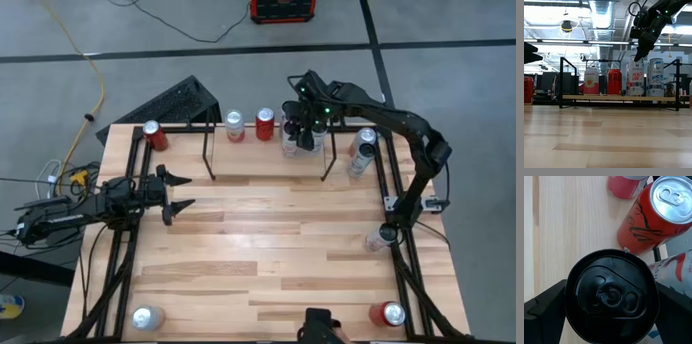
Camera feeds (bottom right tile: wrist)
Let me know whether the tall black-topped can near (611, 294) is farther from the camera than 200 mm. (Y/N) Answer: N
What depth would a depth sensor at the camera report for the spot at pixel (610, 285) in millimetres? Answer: 89 mm
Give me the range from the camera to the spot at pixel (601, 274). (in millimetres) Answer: 90 mm
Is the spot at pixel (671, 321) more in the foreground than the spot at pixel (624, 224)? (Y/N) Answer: Y
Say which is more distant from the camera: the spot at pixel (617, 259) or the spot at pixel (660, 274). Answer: The spot at pixel (660, 274)
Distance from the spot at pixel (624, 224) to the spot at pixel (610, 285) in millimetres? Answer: 149 mm
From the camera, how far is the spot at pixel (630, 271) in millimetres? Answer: 93 mm
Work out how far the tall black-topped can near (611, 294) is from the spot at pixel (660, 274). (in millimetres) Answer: 83 mm
